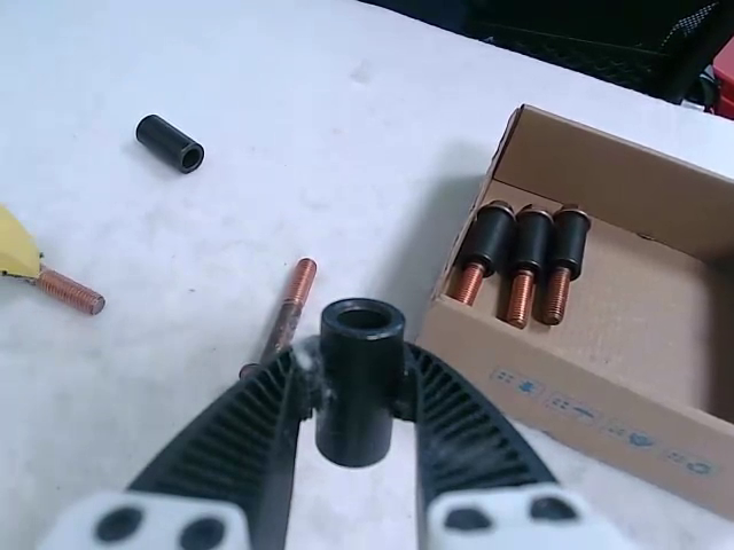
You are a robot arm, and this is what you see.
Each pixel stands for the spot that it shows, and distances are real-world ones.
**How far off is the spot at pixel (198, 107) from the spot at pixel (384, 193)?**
The straight-line distance between the spot at pixel (384, 193) and the spot at pixel (198, 107) is 122 mm.

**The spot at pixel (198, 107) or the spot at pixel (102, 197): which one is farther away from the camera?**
Between the spot at pixel (198, 107) and the spot at pixel (102, 197), the object deeper in the scene is the spot at pixel (198, 107).

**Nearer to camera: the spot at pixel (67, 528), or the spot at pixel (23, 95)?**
For the spot at pixel (67, 528) versus the spot at pixel (23, 95), closer to the camera is the spot at pixel (67, 528).

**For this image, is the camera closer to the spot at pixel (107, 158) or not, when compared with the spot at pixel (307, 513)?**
no

